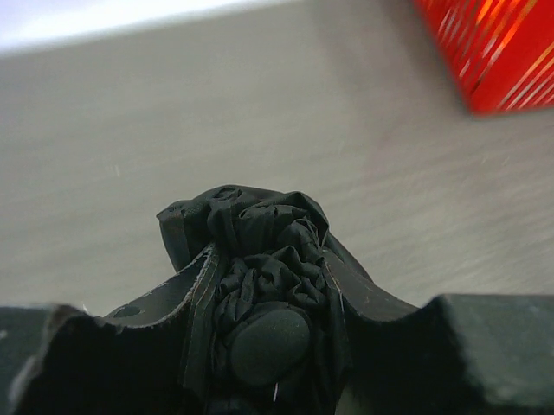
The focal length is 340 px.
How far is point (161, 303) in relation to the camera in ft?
0.267

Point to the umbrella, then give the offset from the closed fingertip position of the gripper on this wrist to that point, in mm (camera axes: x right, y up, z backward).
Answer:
[264,269], offset (-1, 0, 46)

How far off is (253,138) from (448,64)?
0.258 m

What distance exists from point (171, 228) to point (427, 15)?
0.470 metres

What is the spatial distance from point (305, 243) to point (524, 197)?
33.1cm

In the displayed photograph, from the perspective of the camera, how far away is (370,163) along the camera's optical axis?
1.178ft

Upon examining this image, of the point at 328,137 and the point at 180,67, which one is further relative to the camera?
the point at 180,67

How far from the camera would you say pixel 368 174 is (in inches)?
13.93

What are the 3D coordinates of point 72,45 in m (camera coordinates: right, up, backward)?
(-0.275, 0.220, -0.449)

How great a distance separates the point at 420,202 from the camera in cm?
33.9

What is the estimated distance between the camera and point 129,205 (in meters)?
0.342

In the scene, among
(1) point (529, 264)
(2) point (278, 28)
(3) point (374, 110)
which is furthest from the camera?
(2) point (278, 28)

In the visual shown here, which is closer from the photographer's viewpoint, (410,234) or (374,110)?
(410,234)

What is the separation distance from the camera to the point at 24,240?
1.076ft

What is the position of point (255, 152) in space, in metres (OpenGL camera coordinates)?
(-0.024, 0.061, -0.368)

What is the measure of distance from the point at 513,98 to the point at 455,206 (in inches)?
5.21

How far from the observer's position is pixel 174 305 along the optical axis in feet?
0.269

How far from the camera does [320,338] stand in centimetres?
8.7
